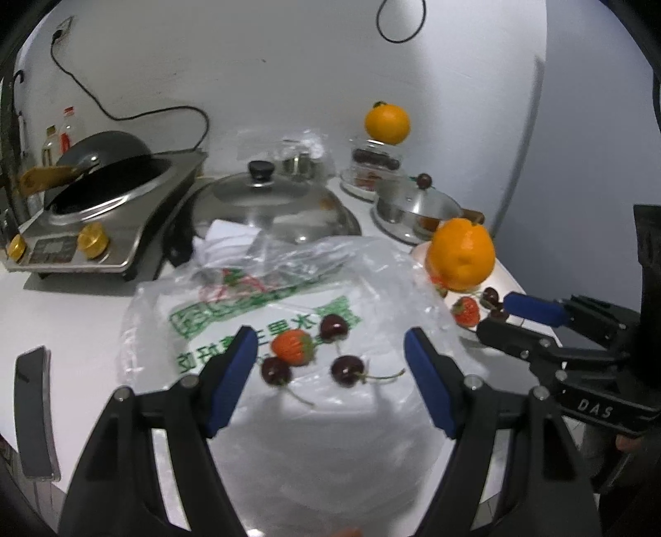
The depth of pixel x=176, y=257 is 30.3 cm.
The straight-line distance between pixel x=466, y=236 and pixel x=213, y=409 is 30.3 cm.
Seen from the camera, pixel x=406, y=353 lies at a depth of 11.1 cm.
The camera sees pixel x=545, y=281 at a depth of 45.9 cm.
Of pixel x=466, y=236 and pixel x=384, y=84, the one in front from the camera's view is pixel x=466, y=236.
The camera depth at pixel x=198, y=251 is 22.1 cm.
From where the picture was taken, pixel x=213, y=409 is about 6.4 cm away.
